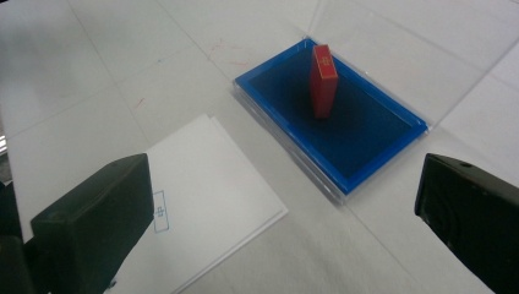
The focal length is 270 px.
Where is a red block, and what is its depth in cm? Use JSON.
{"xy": [323, 79], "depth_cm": 16.8}
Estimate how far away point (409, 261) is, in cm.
16.2
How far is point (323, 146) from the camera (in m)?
0.190
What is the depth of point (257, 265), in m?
0.167
